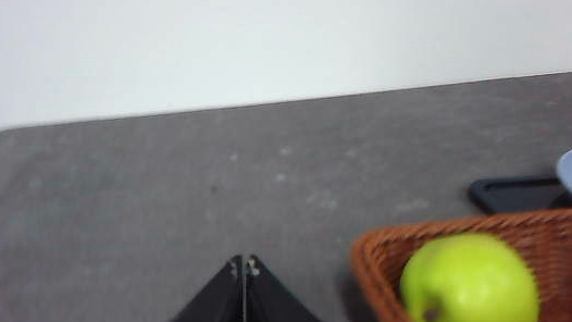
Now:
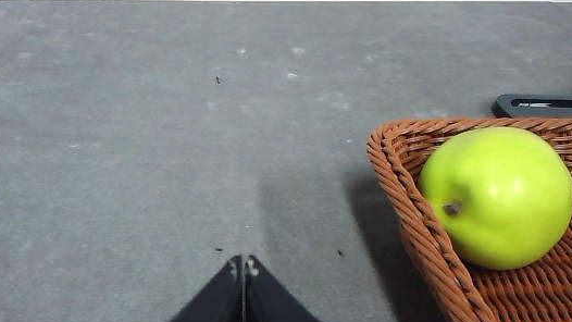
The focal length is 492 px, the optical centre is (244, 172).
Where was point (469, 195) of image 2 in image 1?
[442, 303]
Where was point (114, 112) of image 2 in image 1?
[121, 232]
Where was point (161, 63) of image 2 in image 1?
[161, 177]
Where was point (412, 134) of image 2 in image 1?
[389, 242]
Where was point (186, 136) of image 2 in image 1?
[188, 250]
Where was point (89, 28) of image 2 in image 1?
[93, 148]
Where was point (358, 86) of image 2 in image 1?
[343, 182]
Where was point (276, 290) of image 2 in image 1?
on the gripper
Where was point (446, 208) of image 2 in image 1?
[424, 314]
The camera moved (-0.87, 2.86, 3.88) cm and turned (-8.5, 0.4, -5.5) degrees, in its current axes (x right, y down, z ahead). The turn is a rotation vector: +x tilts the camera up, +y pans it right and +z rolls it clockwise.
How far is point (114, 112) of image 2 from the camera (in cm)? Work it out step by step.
Match in image 1: (121, 232)
Lens distortion: small
Corrected for the turn = (121, 232) rotated by (8.5, -0.4, 5.5) degrees = (116, 147)
Disparity in y = 147 - 112 = 35 px
Pixels from centre = 147 - 172 = -25 px
Depth = (focal length · move down - pixels from centre · move ahead) / disparity = (492 · 2.86 - (-25) · 3.88) / 35 = (1407.12 - (-97)) / 35 = 1504.12 / 35 = 43.0 cm
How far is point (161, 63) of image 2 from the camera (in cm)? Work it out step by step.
Match in image 1: (161, 177)
Lens distortion: small
Corrected for the turn = (161, 177) rotated by (8.5, -0.4, 5.5) degrees = (160, 95)
Disparity in y = 95 - 63 = 32 px
Pixels from centre = 95 - 172 = -77 px
Depth = (focal length · move down - pixels from centre · move ahead) / disparity = (492 · 2.86 - (-77) · 3.88) / 32 = (1407.12 - (-298.76)) / 32 = 1705.88 / 32 = 53.3 cm
